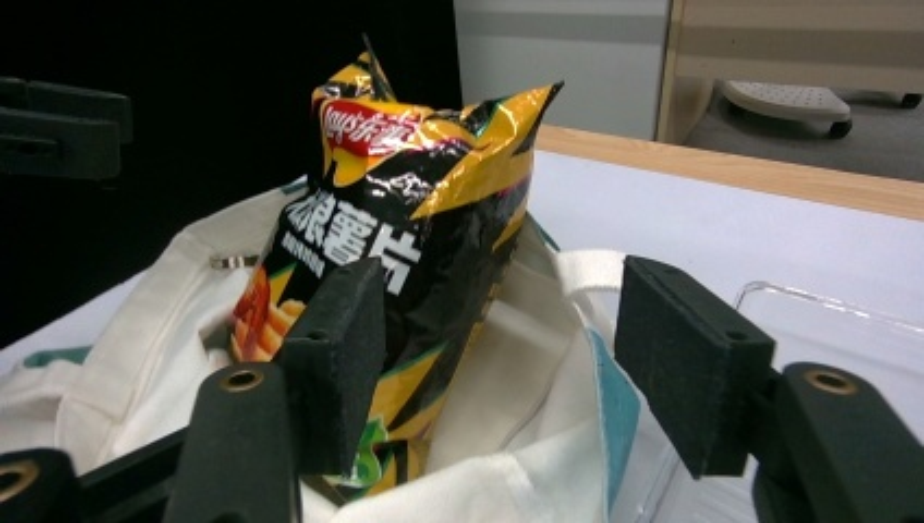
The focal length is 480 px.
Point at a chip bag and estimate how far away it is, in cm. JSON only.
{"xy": [415, 199], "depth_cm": 18.8}
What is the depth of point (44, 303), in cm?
107.4
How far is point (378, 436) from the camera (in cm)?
19.3
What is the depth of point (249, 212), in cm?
33.2
